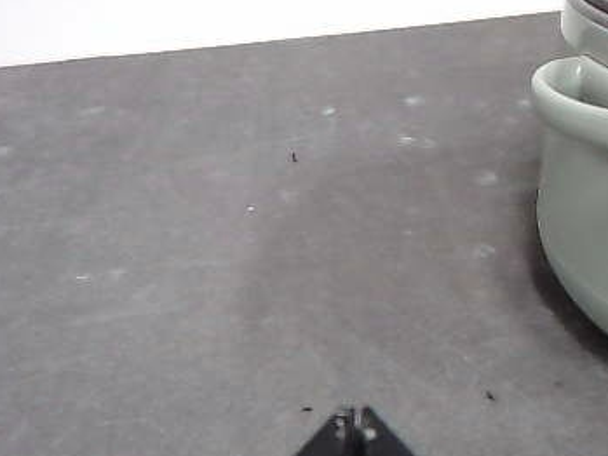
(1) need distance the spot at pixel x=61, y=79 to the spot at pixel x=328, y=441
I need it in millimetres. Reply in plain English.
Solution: The distance from the spot at pixel x=61, y=79 to the spot at pixel x=328, y=441 is 664 millimetres.
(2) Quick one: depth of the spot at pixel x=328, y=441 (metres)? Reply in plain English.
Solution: The camera is separated from the spot at pixel x=328, y=441 by 0.11 metres.
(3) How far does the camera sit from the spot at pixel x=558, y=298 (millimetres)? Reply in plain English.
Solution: From where the picture was taken, the spot at pixel x=558, y=298 is about 355 millimetres away.
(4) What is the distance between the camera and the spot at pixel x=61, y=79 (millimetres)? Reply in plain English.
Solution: The spot at pixel x=61, y=79 sits 721 millimetres from the camera.
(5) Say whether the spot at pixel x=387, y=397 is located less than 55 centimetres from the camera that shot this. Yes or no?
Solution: yes
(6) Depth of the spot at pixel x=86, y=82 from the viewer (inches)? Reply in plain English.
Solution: The spot at pixel x=86, y=82 lies at roughly 28 inches from the camera.
